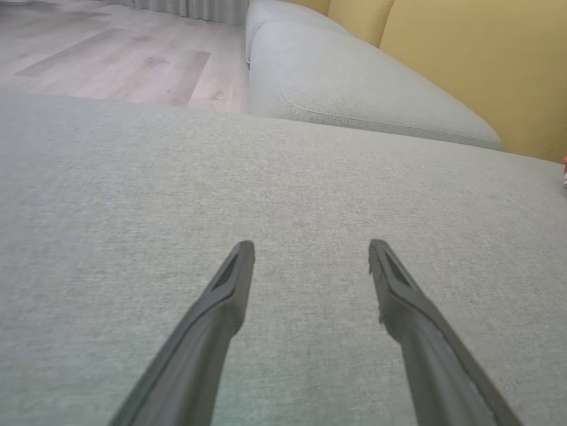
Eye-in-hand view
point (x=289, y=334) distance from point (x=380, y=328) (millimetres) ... 49
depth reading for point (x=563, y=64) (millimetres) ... 548
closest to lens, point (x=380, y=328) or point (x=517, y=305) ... point (x=380, y=328)
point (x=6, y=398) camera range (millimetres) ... 108
